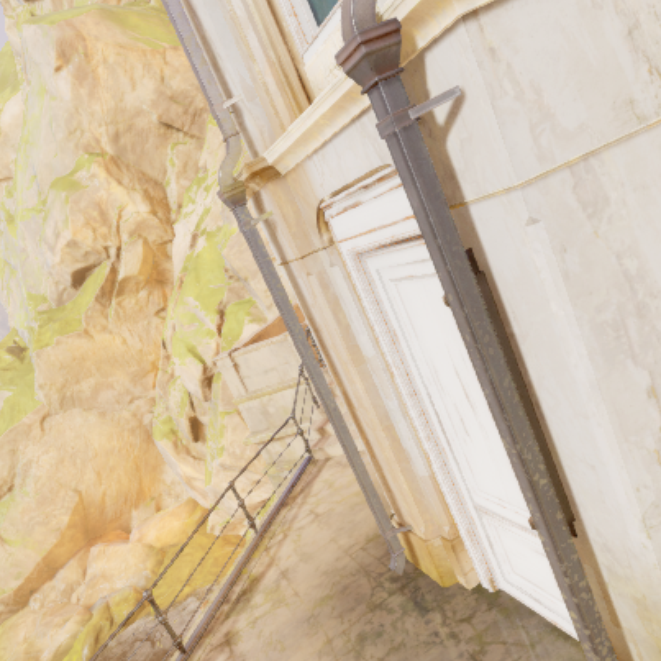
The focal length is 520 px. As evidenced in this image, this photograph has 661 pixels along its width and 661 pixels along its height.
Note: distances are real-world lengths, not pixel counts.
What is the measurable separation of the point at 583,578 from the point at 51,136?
2574cm

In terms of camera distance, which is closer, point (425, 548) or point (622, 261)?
point (622, 261)

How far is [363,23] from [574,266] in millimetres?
1429

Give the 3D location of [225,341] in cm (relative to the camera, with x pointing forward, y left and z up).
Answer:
(2067, 424, -51)

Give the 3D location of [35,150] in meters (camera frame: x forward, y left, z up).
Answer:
(23.21, 13.36, 8.08)

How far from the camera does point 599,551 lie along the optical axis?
3095 millimetres

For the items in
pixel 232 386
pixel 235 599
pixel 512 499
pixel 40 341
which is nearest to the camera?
pixel 512 499

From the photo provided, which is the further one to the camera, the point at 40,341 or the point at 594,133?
the point at 40,341

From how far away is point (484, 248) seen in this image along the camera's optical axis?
2772mm

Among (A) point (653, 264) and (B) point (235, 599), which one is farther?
(B) point (235, 599)

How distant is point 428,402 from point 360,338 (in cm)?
86

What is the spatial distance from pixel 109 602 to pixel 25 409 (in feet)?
31.8

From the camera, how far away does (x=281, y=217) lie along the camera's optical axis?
16.0ft

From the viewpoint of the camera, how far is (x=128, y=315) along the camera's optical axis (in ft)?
78.0

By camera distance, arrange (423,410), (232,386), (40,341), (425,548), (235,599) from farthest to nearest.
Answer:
(40,341), (232,386), (235,599), (425,548), (423,410)

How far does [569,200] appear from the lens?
8.02 feet

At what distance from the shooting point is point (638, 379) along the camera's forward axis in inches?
103

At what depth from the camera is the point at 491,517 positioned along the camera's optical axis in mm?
4849

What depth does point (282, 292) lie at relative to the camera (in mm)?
5111

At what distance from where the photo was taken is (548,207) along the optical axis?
244 centimetres

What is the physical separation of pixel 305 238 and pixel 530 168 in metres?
2.72

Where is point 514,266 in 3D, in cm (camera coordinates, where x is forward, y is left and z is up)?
(265, -89, 30)

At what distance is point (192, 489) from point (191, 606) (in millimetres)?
5675
